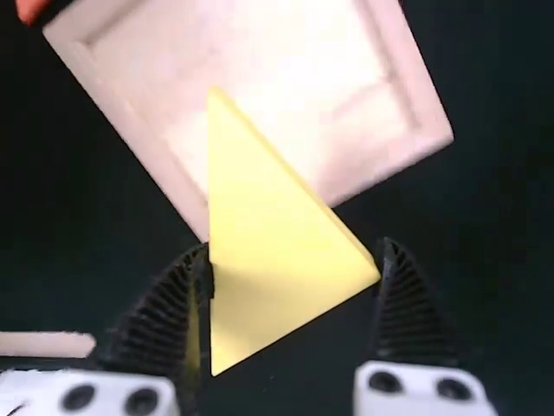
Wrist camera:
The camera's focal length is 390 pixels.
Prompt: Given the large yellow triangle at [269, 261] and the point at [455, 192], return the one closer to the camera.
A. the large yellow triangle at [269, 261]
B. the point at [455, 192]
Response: A.

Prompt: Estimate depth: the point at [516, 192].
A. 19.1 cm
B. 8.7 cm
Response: A.

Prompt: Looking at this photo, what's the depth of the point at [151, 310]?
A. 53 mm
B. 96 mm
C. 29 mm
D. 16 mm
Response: B.

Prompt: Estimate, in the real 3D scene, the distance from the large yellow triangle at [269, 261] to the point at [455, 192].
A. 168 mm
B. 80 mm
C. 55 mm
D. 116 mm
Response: D.

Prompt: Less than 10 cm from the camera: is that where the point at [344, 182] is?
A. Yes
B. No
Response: B.

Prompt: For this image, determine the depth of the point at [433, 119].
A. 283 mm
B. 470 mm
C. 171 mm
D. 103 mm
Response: C.

